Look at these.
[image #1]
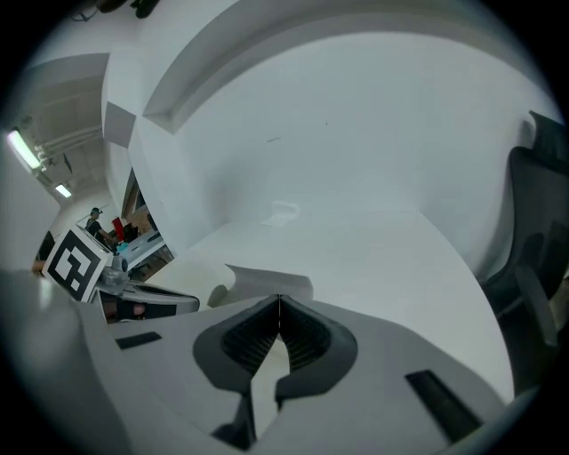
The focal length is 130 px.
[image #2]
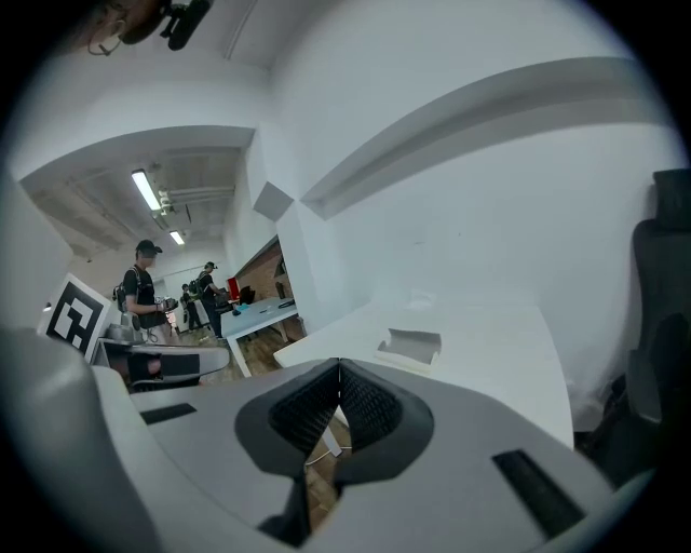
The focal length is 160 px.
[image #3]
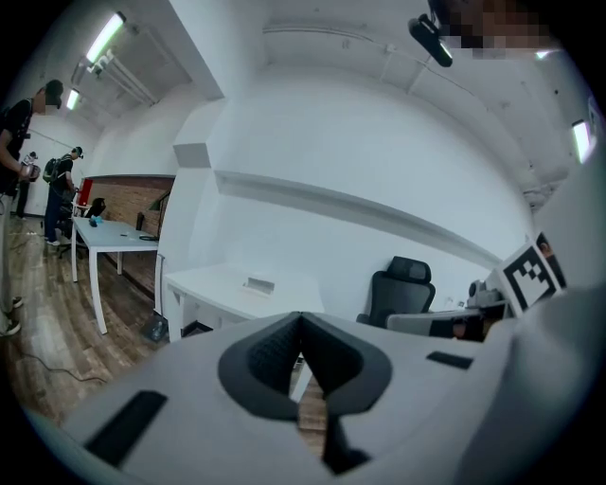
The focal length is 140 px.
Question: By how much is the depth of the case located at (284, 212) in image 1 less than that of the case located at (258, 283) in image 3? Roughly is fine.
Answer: 0.27m.

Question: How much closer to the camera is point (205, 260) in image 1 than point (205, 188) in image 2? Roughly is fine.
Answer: 1.70m.

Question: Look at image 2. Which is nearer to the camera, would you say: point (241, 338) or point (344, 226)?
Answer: Point (344, 226).

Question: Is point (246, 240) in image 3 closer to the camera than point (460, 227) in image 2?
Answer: No.

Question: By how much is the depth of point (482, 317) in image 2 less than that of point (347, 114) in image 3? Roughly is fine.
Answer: 0.50m.

